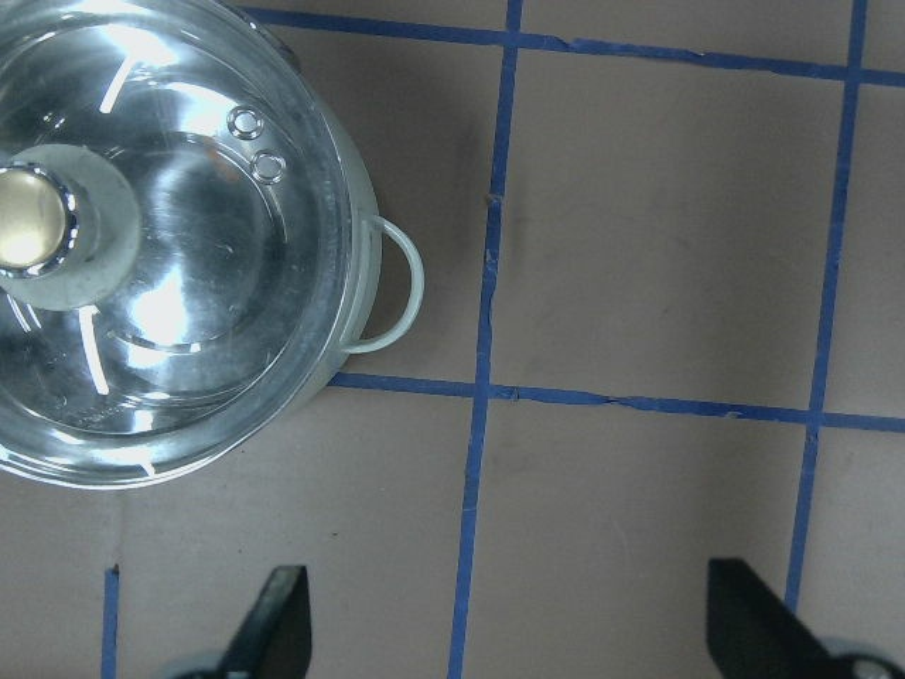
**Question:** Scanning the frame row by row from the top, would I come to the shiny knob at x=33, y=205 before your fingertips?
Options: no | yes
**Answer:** yes

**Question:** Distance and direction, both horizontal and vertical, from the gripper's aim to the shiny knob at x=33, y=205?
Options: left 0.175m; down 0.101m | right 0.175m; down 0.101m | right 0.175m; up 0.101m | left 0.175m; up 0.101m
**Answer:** left 0.175m; up 0.101m

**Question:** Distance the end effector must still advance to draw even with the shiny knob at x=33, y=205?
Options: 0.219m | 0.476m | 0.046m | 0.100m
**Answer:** 0.100m

